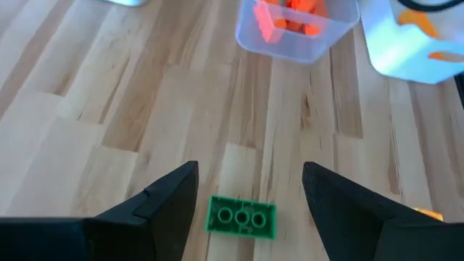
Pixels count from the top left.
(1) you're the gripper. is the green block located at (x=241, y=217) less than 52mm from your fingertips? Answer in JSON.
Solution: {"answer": false}
